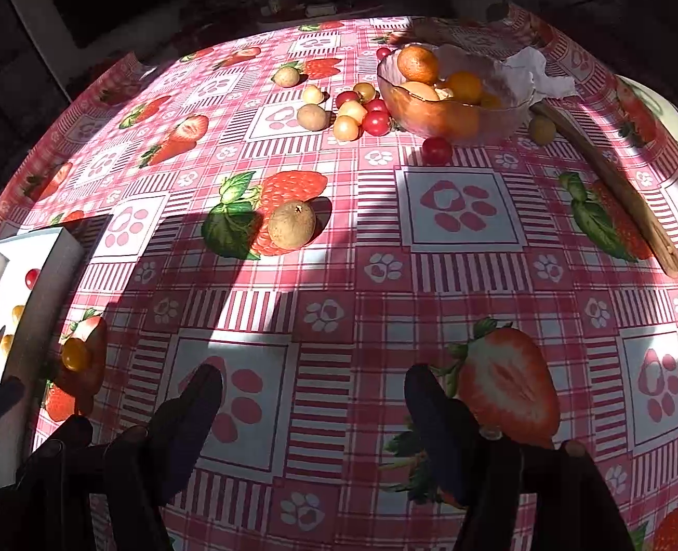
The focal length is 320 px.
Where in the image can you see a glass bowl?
(518,105)

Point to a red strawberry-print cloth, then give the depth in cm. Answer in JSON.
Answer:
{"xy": [461, 209], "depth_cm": 18.2}

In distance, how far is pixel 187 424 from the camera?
78 mm

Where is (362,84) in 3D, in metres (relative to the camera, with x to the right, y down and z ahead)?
(0.024, -0.169, 0.247)

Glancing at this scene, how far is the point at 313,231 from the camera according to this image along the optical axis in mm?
170

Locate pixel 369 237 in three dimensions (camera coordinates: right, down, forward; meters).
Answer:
(0.017, -0.022, 0.178)

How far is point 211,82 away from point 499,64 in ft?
1.161

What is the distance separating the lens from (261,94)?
304mm

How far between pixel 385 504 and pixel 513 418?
0.218 ft

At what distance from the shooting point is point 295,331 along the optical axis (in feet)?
0.503

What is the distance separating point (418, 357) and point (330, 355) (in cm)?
4.1

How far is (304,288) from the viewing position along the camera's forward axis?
16.6 cm

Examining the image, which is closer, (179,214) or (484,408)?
(484,408)

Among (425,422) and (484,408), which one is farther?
(484,408)

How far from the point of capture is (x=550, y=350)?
0.425 feet

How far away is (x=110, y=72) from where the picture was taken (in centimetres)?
40.6

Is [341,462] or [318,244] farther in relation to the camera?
[318,244]

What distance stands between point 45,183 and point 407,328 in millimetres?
509

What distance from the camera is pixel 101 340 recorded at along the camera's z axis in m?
0.164

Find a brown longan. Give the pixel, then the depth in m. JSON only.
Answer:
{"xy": [292, 224], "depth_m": 0.163}

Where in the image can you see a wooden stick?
(611, 177)
